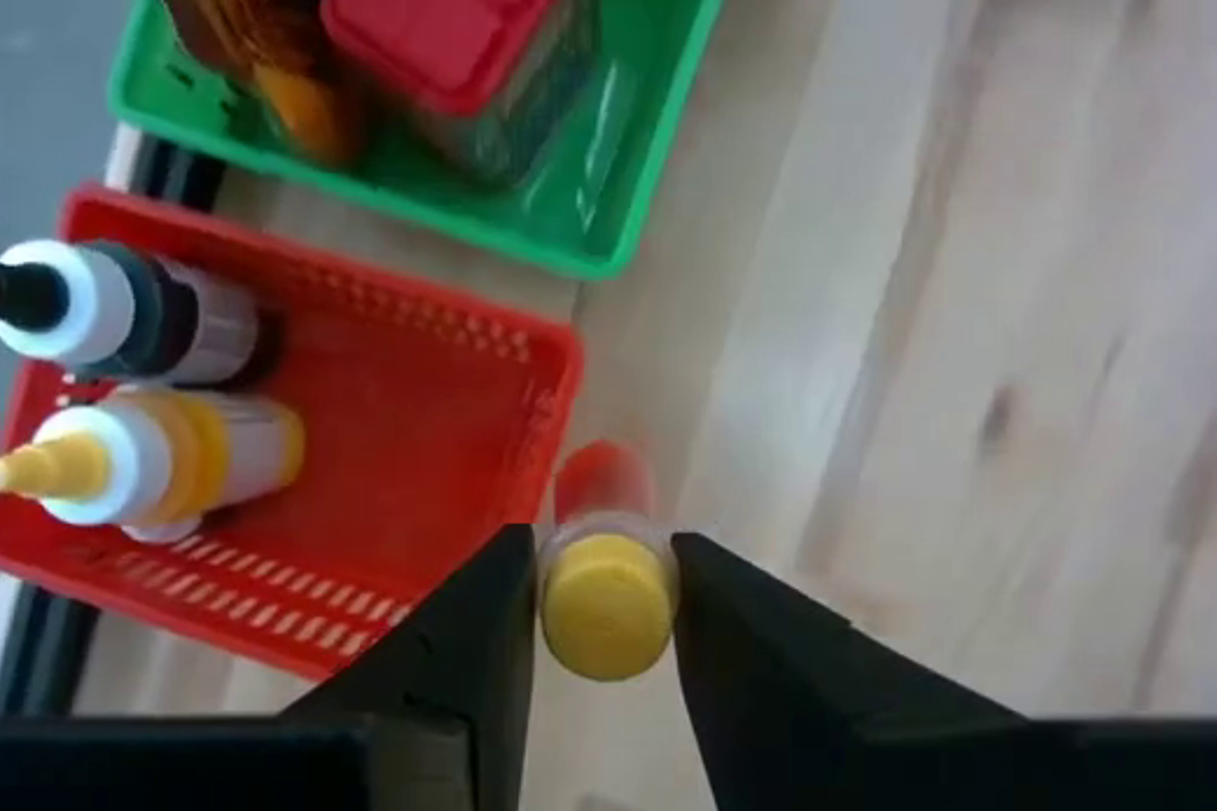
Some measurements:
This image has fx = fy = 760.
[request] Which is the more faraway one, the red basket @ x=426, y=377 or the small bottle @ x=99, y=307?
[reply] red basket
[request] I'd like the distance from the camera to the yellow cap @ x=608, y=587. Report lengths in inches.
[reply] 3.5
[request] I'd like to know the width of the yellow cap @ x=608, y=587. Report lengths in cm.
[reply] 1.6
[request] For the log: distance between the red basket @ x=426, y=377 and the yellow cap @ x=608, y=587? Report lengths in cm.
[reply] 18.0
